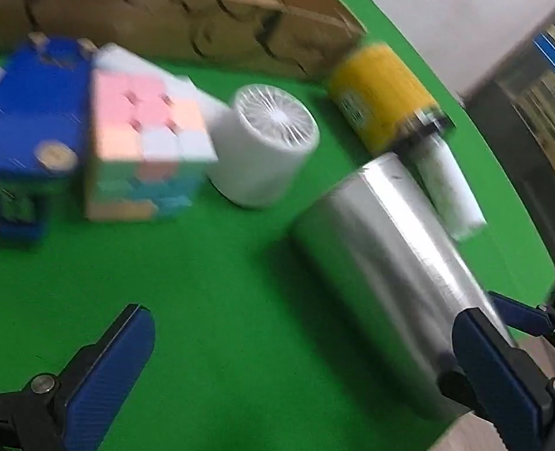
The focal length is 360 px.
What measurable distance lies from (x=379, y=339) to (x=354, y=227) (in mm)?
76

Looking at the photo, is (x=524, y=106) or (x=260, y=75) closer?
(x=260, y=75)

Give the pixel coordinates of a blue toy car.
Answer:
(26, 107)

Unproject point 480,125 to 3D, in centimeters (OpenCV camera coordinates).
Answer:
(141.1, -68.0, 216.1)

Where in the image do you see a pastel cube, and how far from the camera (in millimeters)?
(147, 141), 156 millimeters

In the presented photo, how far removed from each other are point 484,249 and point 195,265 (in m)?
0.368

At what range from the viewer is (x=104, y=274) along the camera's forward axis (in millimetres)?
178

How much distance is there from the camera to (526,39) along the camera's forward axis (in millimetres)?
1683

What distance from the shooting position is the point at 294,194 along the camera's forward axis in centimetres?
28.3

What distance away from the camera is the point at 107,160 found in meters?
0.144

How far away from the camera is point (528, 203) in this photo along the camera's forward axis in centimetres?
196.7

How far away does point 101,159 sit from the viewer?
0.141m

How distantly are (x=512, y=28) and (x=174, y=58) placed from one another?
2225 millimetres

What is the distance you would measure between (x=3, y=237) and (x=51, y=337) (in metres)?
0.055

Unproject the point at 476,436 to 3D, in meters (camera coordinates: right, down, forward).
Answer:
(0.813, 0.911, 1.157)

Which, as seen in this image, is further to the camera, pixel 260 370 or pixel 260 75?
pixel 260 75

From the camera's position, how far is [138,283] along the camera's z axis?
0.186 metres

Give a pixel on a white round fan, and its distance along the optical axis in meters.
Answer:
(262, 142), 0.204 meters

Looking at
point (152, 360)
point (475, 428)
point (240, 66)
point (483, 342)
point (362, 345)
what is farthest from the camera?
point (475, 428)

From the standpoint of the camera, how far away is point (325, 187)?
1.004ft
